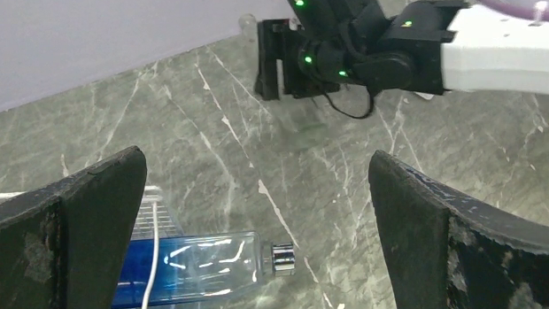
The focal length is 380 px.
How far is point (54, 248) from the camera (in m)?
0.085
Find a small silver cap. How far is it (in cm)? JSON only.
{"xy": [284, 258], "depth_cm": 37.6}
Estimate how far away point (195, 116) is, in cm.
55.9
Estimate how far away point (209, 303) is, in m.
0.403
